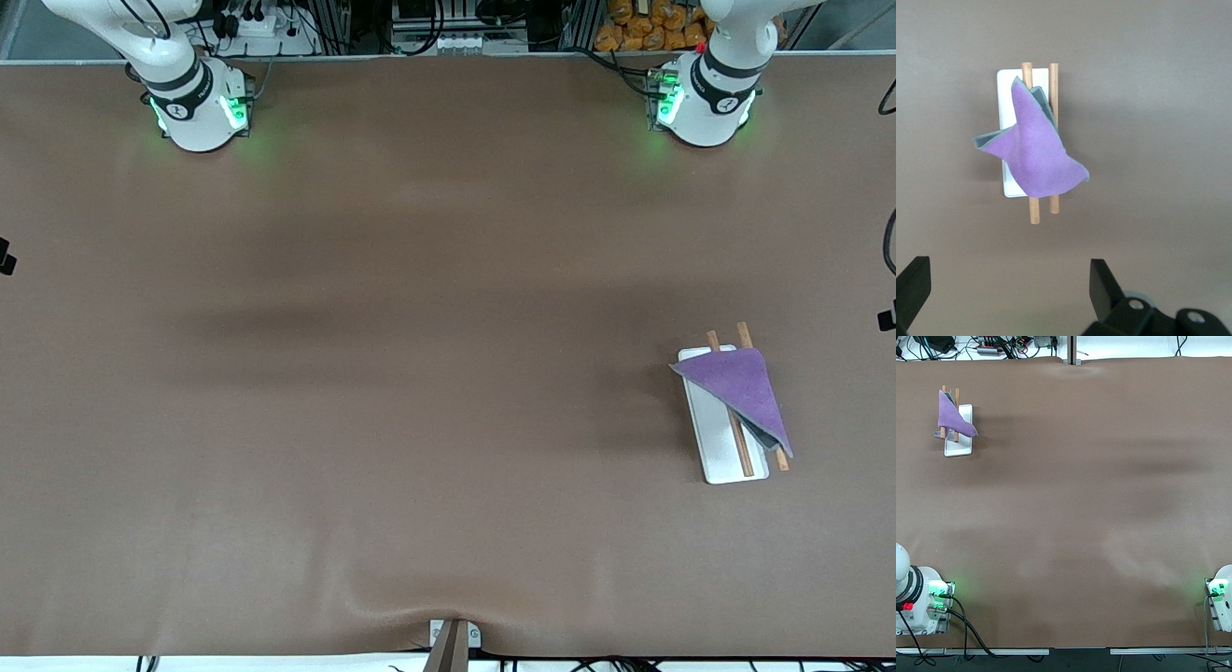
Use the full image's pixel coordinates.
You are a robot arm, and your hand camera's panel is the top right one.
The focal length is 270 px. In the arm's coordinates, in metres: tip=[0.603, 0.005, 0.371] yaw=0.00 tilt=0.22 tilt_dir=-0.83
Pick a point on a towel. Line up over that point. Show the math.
Towel: pixel (1036, 150)
Going straight down, the gripper lands at: (994, 156)
Gap right in the picture ≈ 0.059 m
Gap up in the picture ≈ 0.033 m
Picture right, in the arm's axes = (cos(yaw), sin(yaw)) = (cos(0.00), sin(0.00)) = (1.000, 0.000)
Picture up, in the arm's axes = (-sin(yaw), cos(yaw)) = (0.000, 1.000)
Move = gap right × picture right + gap up × picture up = 0.059 × (1.000, 0.000) + 0.033 × (0.000, 1.000) = (0.059, 0.033) m
Target = tip + move = (0.603, 0.005) + (0.059, 0.033) = (0.662, 0.038) m
Length of the move = √(0.059² + 0.033²) = 0.068 m
Lined up before the move (within 0.02 m)? 0.068 ≥ 0.02, so no
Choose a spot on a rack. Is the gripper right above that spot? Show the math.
Rack: pixel (1006, 188)
Going straight down, the gripper lands at: (994, 156)
Gap right in the picture ≈ 0.021 m
Gap up in the picture ≈ -0.063 m
Picture right, in the arm's axes = (cos(yaw), sin(yaw)) = (cos(0.00), sin(0.00)) = (1.000, 0.000)
Picture up, in the arm's axes = (-sin(yaw), cos(yaw)) = (0.000, 1.000)
Move = gap right × picture right + gap up × picture up = 0.021 × (1.000, 0.000) + (-0.063) × (0.000, 1.000) = (0.021, -0.063) m
Target = tip + move = (0.603, 0.005) + (0.021, -0.063) = (0.624, -0.058) m
Length of the move = √(0.021² + (-0.063)²) = 0.066 m
Lined up (within 0.02 m)? 0.066 ≥ 0.02, so no
